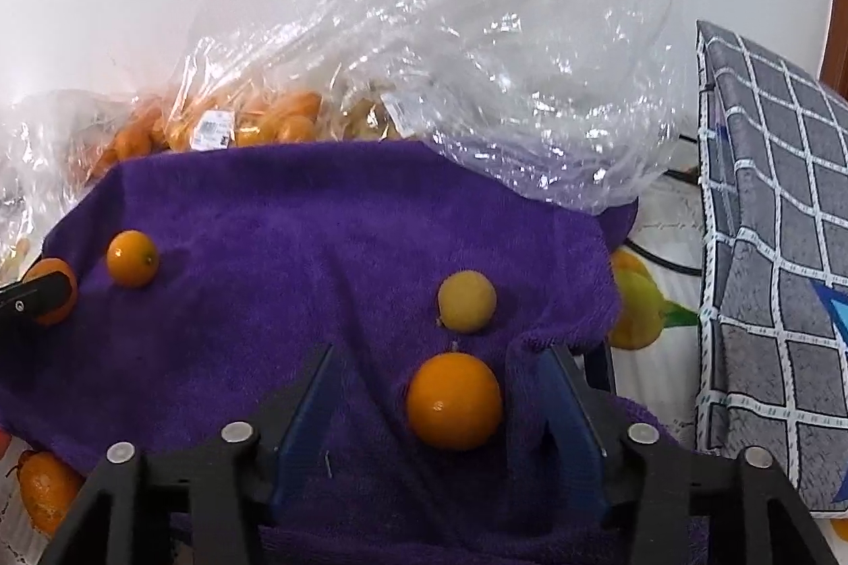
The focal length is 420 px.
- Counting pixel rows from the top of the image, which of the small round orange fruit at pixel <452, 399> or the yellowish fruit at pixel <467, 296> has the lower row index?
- The yellowish fruit
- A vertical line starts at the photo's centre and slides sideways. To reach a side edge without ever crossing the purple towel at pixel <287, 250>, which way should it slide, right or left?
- Right
